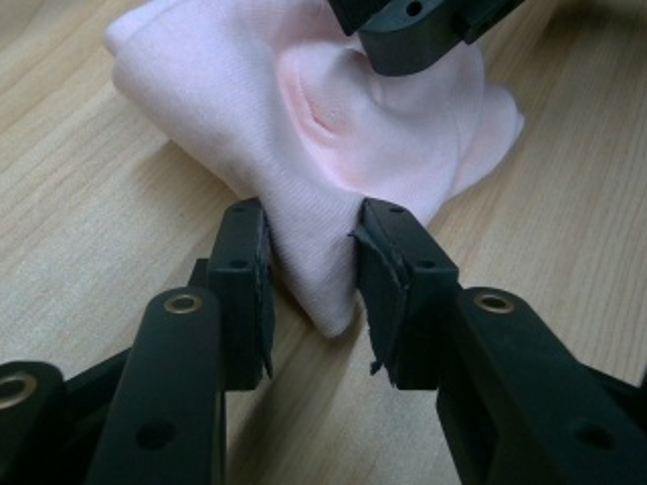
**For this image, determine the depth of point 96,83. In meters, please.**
0.125

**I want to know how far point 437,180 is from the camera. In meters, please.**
0.119

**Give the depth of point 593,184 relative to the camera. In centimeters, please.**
15.1

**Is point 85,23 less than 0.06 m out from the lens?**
no

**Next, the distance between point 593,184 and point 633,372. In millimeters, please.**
60

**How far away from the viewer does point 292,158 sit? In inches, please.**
3.8

